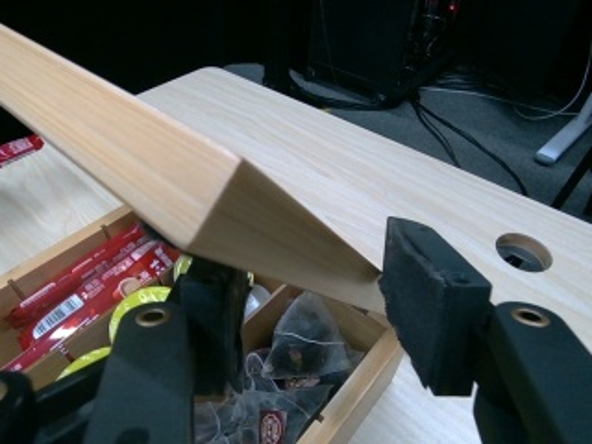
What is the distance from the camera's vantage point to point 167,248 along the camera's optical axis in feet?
0.922

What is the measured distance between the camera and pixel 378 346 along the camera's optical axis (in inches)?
9.19

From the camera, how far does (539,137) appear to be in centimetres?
168.8

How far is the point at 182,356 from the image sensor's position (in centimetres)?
6.0

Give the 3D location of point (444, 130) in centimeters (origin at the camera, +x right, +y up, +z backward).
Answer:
(62.4, 38.5, -171.1)

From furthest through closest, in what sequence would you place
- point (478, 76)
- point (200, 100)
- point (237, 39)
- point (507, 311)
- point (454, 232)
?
point (478, 76) > point (237, 39) > point (200, 100) > point (454, 232) > point (507, 311)

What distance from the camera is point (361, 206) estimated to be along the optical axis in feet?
1.417

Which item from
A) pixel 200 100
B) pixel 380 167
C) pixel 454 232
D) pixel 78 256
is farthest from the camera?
pixel 200 100

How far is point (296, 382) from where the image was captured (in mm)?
240

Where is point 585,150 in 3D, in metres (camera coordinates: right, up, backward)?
(1.147, 0.283, -1.629)

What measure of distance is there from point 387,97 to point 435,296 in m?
1.842

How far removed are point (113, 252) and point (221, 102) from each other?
360 mm

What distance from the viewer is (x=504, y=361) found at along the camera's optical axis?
6.3 centimetres

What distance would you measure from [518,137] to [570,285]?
153.8cm

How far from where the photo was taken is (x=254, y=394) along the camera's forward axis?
0.225m

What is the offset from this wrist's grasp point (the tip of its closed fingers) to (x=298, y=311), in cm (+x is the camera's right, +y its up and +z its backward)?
(-0.3, -4.9, -13.6)

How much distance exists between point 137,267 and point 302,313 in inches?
4.60

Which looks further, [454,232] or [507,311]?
[454,232]

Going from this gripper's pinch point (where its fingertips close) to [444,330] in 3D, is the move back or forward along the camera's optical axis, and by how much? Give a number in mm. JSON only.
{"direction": "back", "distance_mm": 38}

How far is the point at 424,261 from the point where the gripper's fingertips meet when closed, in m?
0.037

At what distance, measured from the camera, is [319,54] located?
1811mm

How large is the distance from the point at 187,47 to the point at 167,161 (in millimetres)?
1337

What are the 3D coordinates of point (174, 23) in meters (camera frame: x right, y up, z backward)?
(-0.356, 0.584, -1.160)

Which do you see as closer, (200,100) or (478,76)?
(200,100)

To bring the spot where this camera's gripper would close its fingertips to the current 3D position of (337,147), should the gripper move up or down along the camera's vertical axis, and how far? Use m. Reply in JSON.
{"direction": "up", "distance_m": 0.101}

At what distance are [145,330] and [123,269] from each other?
228mm

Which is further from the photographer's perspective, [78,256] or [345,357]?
[78,256]
